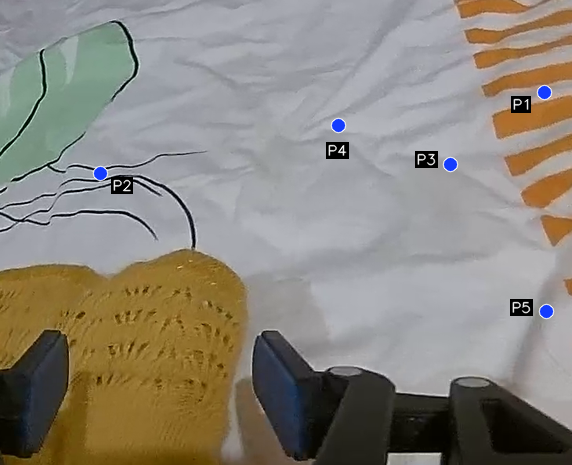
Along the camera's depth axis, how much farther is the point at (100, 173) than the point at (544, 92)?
Roughly 5.9 centimetres farther from the camera.
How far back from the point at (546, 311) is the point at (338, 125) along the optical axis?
Roughly 10.9 centimetres farther from the camera.
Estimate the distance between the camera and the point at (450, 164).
Looks like 25.7 centimetres.
